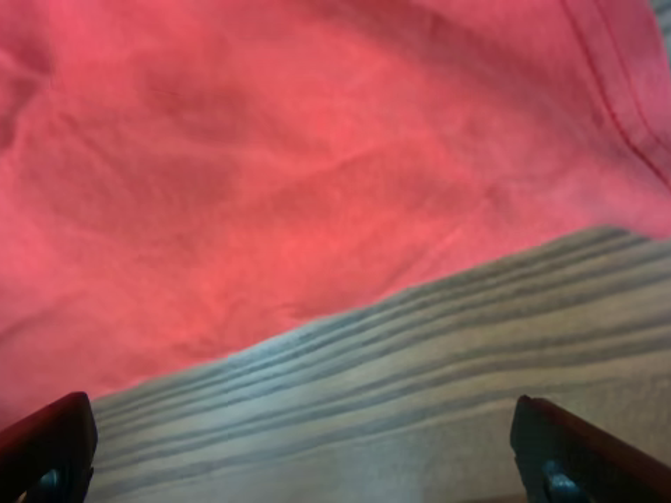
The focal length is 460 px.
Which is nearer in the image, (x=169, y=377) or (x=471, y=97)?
(x=471, y=97)

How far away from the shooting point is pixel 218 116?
0.14m

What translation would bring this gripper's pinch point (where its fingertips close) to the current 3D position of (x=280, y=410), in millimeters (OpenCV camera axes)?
(-21, 41, 120)

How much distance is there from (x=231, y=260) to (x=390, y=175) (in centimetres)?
6.8

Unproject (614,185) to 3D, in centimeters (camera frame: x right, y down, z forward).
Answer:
(7.4, -1.8, 12.4)

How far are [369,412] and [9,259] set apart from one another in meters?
0.17

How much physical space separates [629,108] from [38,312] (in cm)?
23.5

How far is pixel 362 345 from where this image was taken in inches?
7.31

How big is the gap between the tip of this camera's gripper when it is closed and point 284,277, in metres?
0.08

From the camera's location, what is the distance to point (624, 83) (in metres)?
0.12

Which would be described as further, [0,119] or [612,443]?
[0,119]

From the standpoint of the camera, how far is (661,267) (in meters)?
0.15

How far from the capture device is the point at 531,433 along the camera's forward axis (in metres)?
0.09

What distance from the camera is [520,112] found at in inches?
4.82

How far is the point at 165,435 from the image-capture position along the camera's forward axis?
0.24m

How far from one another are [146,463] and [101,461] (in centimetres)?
3.1

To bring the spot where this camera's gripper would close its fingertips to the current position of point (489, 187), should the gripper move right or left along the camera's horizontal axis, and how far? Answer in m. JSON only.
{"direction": "right", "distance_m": 0.052}

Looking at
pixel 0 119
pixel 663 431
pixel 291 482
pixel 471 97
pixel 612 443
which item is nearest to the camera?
pixel 612 443

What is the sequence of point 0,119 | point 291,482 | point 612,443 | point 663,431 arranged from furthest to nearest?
1. point 291,482
2. point 663,431
3. point 0,119
4. point 612,443

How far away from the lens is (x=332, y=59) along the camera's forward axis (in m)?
0.13

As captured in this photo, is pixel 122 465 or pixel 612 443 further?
pixel 122 465

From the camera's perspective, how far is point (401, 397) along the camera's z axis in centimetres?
19.8

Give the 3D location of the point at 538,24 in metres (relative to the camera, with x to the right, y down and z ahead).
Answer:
(0.051, -0.058, 0.117)

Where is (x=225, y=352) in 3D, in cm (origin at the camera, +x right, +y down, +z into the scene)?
(-4.8, 4.4, 19.5)

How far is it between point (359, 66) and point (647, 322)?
0.435ft

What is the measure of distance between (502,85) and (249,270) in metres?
0.10

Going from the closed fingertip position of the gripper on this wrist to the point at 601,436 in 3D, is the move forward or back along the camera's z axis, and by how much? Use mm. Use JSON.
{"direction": "back", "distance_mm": 19}
